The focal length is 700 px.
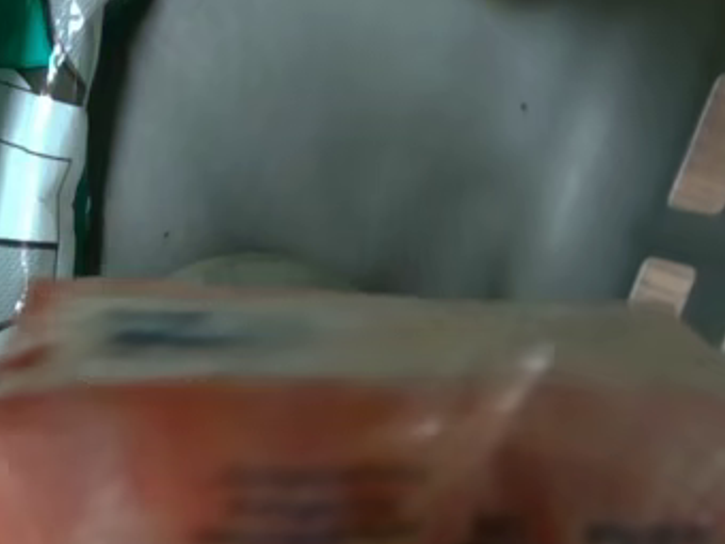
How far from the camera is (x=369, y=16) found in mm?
134

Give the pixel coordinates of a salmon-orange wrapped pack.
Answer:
(455, 487)

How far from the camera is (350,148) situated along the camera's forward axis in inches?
5.45

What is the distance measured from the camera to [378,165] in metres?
0.141

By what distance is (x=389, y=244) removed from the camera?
14.5 cm

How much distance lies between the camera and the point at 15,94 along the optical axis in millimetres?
102

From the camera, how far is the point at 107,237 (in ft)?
0.426

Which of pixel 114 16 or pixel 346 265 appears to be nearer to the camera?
pixel 114 16

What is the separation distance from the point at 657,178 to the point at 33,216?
0.384 feet

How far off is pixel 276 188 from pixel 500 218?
1.87 inches

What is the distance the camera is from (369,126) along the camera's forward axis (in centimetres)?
13.8

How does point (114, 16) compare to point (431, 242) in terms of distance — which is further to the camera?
point (431, 242)

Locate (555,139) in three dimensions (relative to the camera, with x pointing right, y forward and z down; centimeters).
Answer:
(3.9, 14.7, -2.7)

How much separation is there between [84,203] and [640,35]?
0.373 feet

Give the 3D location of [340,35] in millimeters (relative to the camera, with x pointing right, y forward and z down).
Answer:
(-5, 133, -45)

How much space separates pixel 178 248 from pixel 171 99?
0.094 feet

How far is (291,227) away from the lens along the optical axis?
0.139m
